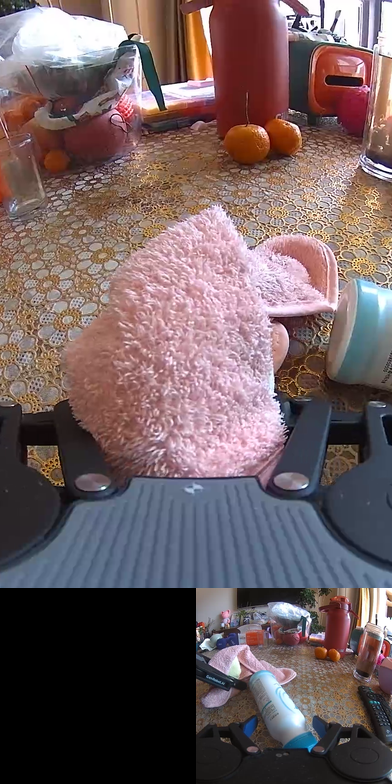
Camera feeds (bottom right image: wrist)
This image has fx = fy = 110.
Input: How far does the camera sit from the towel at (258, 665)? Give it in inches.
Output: 9.1in
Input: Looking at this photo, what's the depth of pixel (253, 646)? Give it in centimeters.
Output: 50.1cm
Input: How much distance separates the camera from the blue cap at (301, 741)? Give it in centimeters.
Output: 10.4cm
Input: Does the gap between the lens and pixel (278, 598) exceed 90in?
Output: no
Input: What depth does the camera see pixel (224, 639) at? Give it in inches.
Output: 18.9in
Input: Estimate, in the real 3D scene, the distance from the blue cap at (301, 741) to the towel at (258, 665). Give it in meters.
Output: 0.182m
